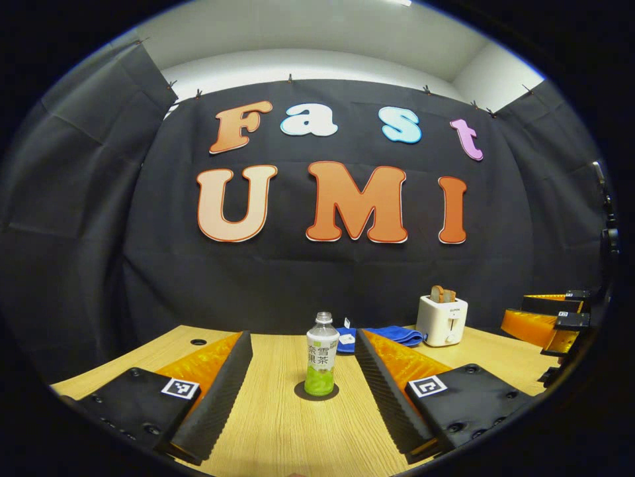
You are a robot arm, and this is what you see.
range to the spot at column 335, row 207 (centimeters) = 68
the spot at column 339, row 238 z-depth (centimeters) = 68
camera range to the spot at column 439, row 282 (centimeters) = 73
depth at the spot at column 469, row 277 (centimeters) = 70
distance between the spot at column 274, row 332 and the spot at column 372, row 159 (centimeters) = 80
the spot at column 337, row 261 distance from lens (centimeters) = 69
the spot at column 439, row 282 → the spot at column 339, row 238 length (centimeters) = 46
